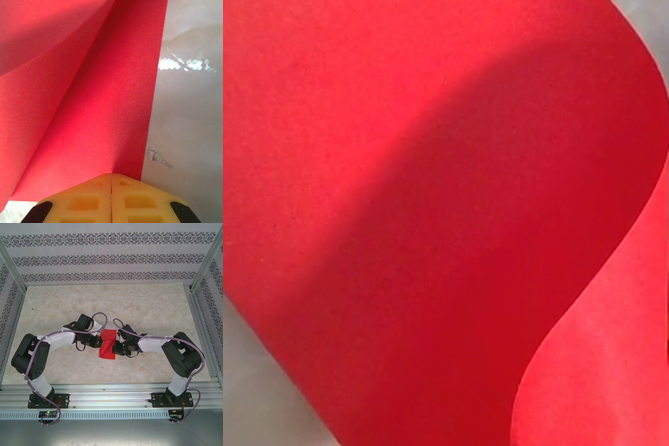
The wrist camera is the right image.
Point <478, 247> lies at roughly 14 centimetres from the camera.
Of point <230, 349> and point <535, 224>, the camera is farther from point <535, 224>.
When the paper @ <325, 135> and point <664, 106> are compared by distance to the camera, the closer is the paper @ <325, 135>.
